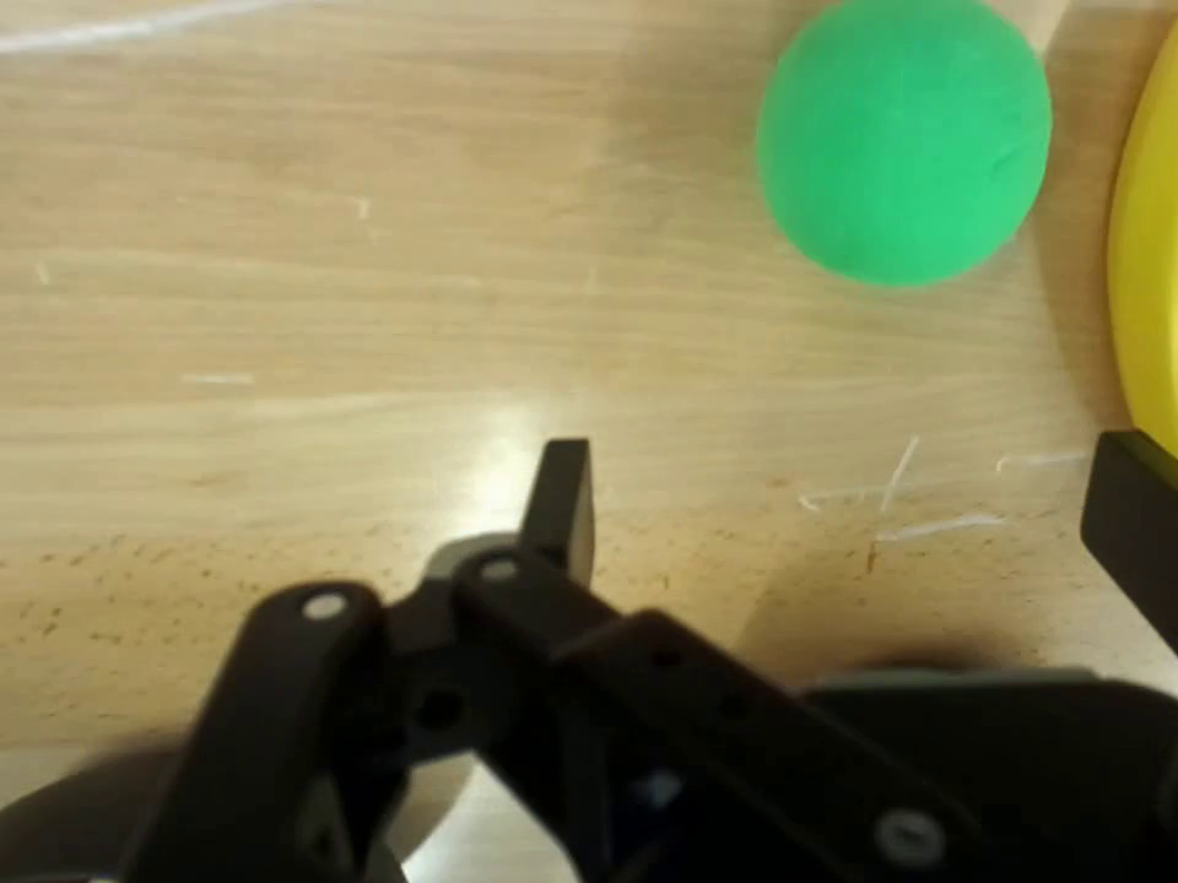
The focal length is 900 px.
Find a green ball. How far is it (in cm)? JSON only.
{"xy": [906, 108], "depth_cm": 16.5}
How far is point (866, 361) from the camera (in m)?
0.254
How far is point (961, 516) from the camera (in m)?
0.287
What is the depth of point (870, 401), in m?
0.262
